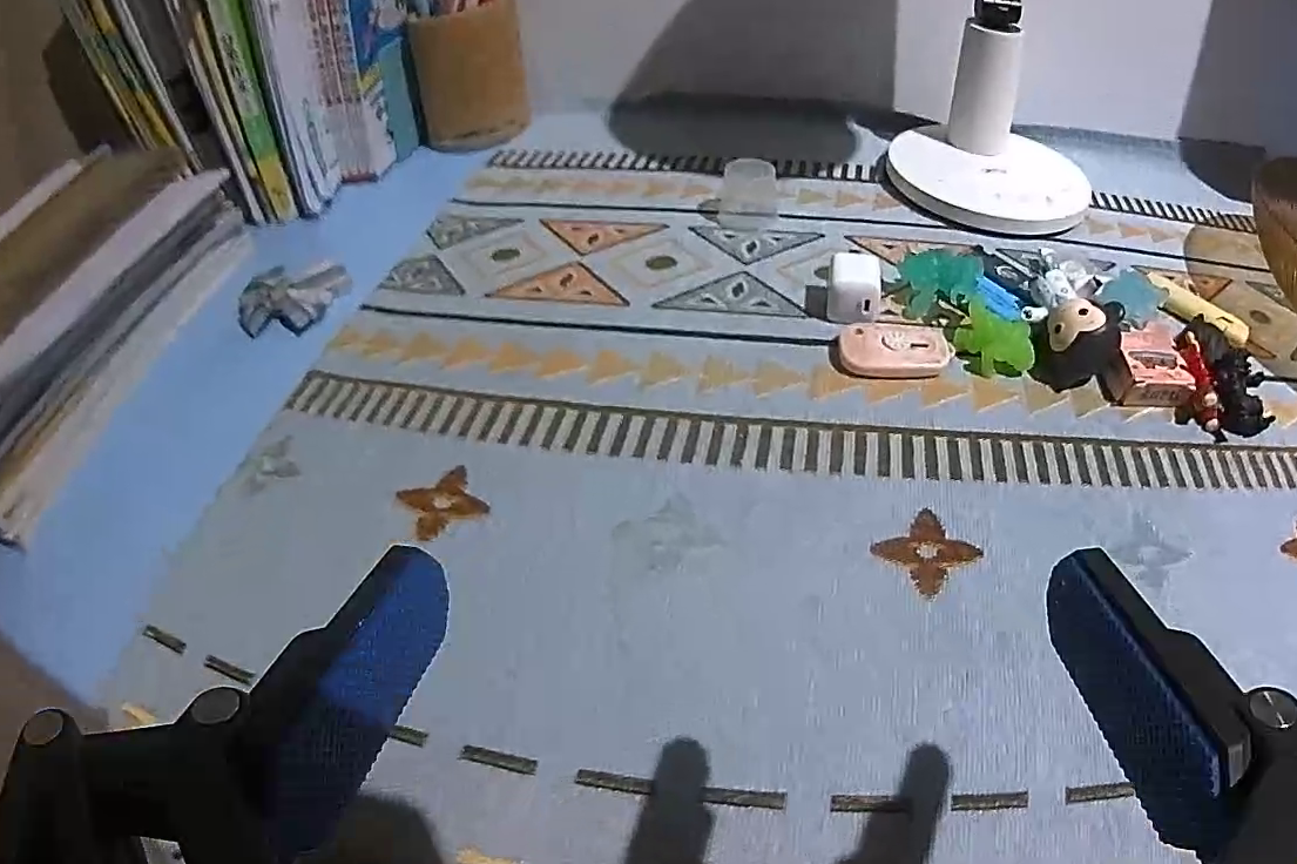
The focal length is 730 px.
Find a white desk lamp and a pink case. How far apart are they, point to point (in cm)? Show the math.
White desk lamp: pixel (987, 177), depth ≈ 49.3 cm
Pink case: pixel (870, 348), depth ≈ 35.4 cm
Difference in the image plane ≈ 16.7 cm
Depth difference = 49.3 - 35.4 = 13.9 cm
Total distance = √(difference in the image plane² + depth difference²) = √(16.7² + 13.9²) = 21.7 cm
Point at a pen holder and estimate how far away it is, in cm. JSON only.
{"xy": [472, 82], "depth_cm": 53.2}
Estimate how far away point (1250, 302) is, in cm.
41.4
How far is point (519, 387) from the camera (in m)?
0.342
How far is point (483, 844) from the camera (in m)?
0.176
